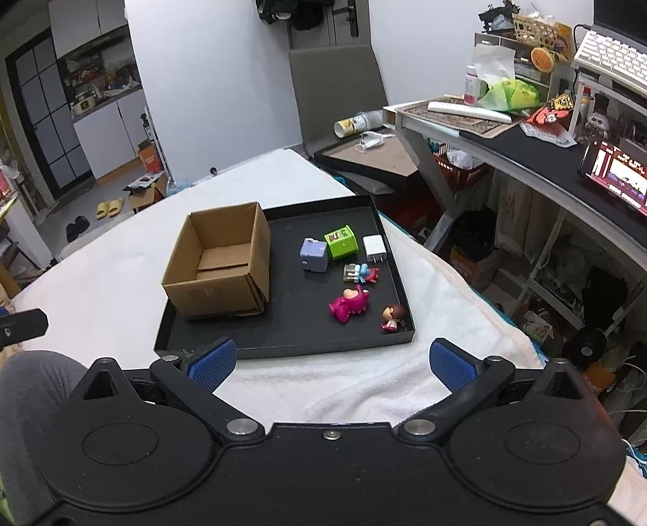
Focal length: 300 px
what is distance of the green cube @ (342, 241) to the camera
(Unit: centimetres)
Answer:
About 49.7 centimetres.
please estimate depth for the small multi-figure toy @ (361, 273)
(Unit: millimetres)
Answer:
About 475 millimetres.
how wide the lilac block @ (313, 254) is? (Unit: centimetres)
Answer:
About 5.0 centimetres.
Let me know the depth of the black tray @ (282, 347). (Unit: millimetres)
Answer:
About 384 millimetres.
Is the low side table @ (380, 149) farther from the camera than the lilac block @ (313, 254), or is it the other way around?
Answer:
The low side table.
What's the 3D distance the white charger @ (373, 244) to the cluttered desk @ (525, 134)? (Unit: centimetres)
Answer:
About 33.7 centimetres.
